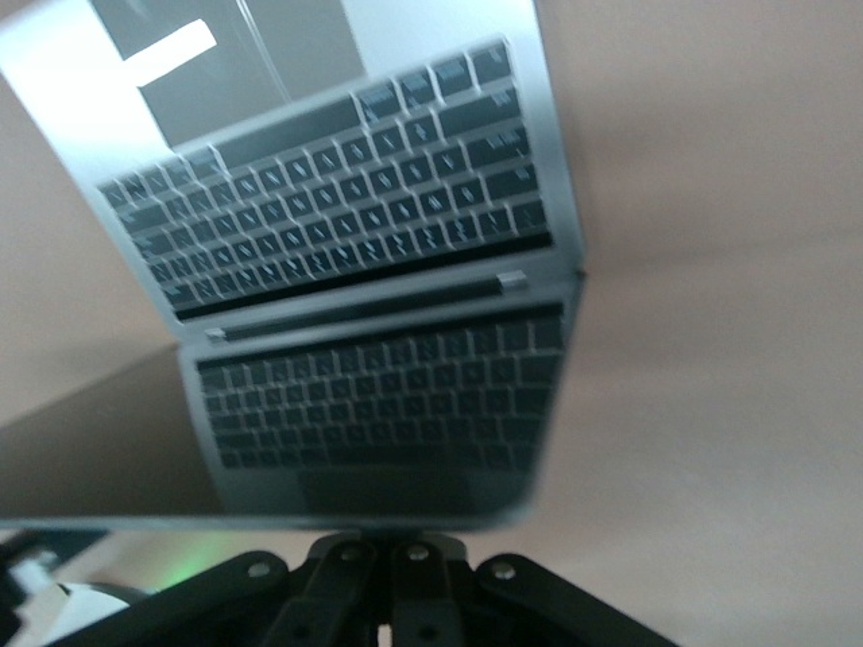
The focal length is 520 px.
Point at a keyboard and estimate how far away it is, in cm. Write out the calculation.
Location: (402, 175)
Endpoints: (303, 113), (341, 284)
Size in pixels = √((341 - 303)² + (284 - 113)²) = 175 px
True size ≈ 10.0 cm
Distance from the camera = focal length · true size / size in pixels = 520 · 10.0 / 175 = 29.7 cm
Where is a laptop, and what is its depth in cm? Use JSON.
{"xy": [328, 185], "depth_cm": 29.2}
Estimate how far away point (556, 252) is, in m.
0.279
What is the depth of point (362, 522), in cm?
12.1
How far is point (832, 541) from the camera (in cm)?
33.4
